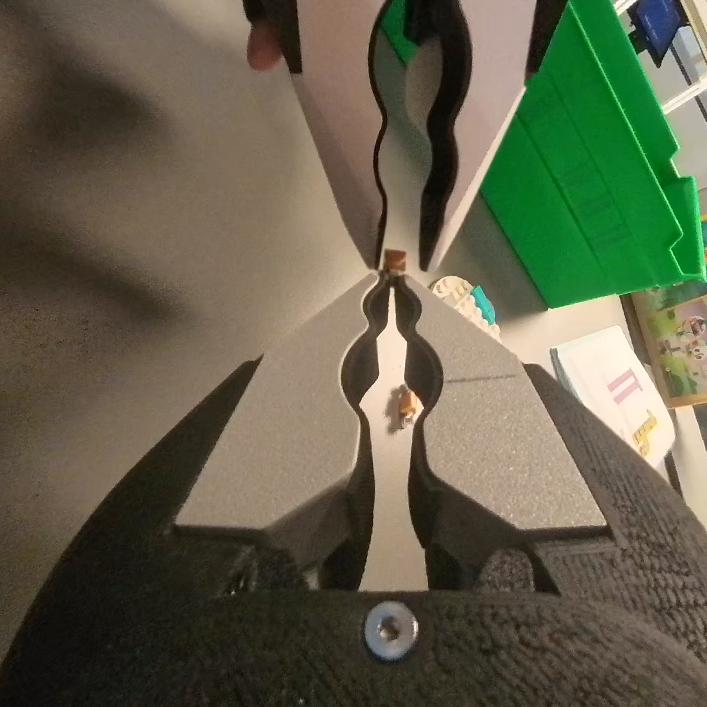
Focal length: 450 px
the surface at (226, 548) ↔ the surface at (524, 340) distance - 26.9 centimeters
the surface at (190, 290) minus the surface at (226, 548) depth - 8.8 centimeters
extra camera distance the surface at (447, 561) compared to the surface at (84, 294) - 5.7 centimeters
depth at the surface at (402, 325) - 12.7 centimeters
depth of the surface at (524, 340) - 29.7 centimeters
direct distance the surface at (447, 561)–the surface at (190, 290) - 14.7 centimeters
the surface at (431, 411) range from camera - 8.4 centimeters
